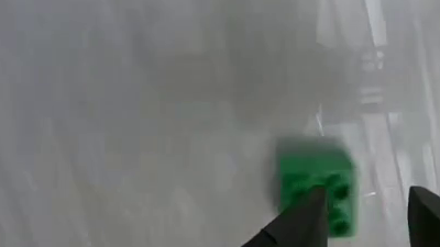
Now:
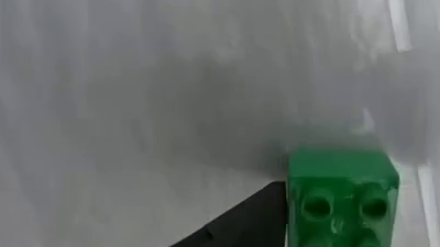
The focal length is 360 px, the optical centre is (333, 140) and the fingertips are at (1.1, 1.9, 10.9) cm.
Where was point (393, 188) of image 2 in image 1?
[354, 176]
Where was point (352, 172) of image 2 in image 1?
[322, 167]
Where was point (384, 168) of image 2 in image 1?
[346, 162]
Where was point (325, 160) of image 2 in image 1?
[303, 157]
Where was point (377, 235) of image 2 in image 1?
[345, 208]
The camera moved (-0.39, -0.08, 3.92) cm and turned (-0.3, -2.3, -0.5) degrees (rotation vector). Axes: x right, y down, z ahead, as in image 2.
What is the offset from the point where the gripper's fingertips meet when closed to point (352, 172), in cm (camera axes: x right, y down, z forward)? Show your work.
In image 1: (322, 167)
Lens distortion: small
Corrected for the turn = (322, 167) rotated by (0.3, 2.3, 0.5) degrees = (336, 165)
Disparity in x = 336 - 352 = -16 px
Pixels from centre = 336 - 333 = 3 px
Depth = (focal length * move right - pixels from centre * move ahead) / disparity = (360 * (-0.39) - 3 * 3.92) / (-16) = (-140.4 - 11.76) / (-16) = -152.16 / (-16) = 9.5 cm
Right of the camera = (x - centre x) * depth / focal length = (352 - 333) * 9.5 / 360 = 0.5 cm
Down from the camera = (y - centre y) * depth / focal length = (172 - 140) * 9.5 / 360 = 0.8 cm
From the fingertips = (right, down, depth) - fingertips = (0.5, 0.8, 9.5) - (1.1, 1.9, 10.9) = (-0.6, -1.1, -1.4) cm
Would the fingertips close on that exact spot? maybe
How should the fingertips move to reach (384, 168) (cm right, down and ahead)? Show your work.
In image 1: (346, 162)
Lens distortion: small
Corrected for the turn = (346, 162) rotated by (0.3, 2.3, 0.5) degrees = (360, 160)
Disparity in x = 360 - 384 = -24 px
Pixels from centre = 360 - 333 = 27 px
Depth = (focal length * move right - pixels from centre * move ahead) / disparity = (360 * (-0.39) - 27 * 3.92) / (-24) = (-140.4 - 105.84) / (-24) = -246.24 / (-24) = 10.3 cm
Right of the camera = (x - centre x) * depth / focal length = (384 - 333) * 10.3 / 360 = 1.5 cm
Down from the camera = (y - centre y) * depth / focal length = (168 - 140) * 10.3 / 360 = 0.8 cm
From the fingertips = (right, down, depth) - fingertips = (1.5, 0.8, 10.3) - (1.1, 1.9, 10.9) = (0.4, -1.1, -0.6) cm
Would the fingertips close on that exact spot? maybe
